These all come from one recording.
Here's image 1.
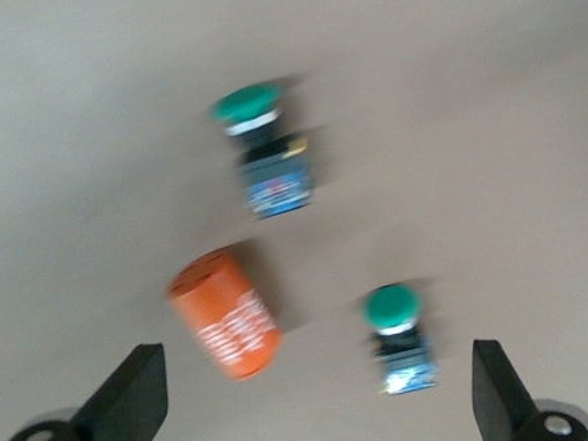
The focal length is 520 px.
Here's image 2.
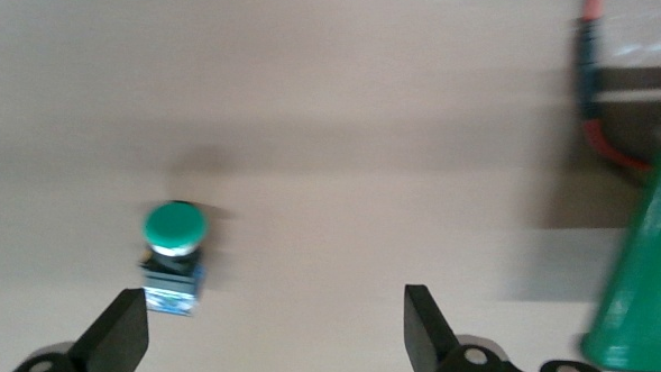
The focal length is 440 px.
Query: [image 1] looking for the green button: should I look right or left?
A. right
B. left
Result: A
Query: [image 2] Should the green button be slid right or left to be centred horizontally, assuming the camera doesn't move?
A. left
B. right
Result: B
